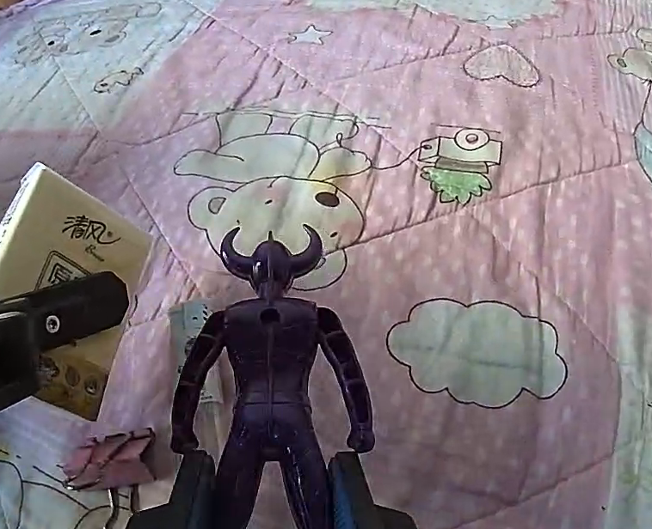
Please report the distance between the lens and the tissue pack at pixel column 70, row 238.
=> approx. 162 millimetres
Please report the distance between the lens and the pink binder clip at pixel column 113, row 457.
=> approx. 176 millimetres
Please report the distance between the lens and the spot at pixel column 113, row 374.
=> approx. 201 millimetres
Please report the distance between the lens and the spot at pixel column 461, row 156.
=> approx. 252 millimetres
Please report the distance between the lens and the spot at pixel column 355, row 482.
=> approx. 104 millimetres
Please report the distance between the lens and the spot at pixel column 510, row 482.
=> approx. 158 millimetres
